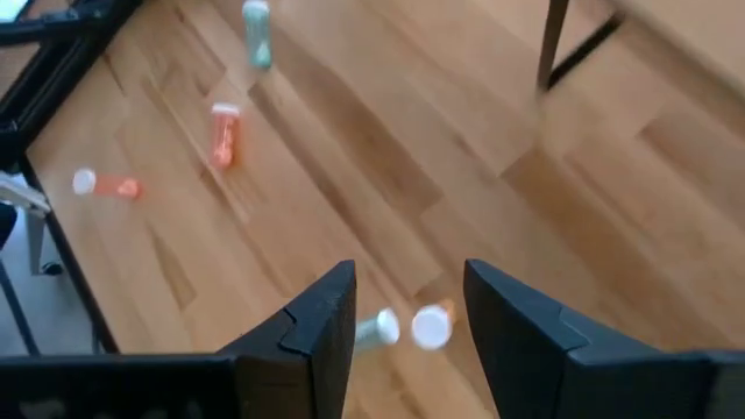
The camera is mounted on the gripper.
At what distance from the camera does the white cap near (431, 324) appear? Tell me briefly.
Roughly 0.263 meters from the viewpoint.
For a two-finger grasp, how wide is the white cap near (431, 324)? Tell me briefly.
Something like 0.027 meters.
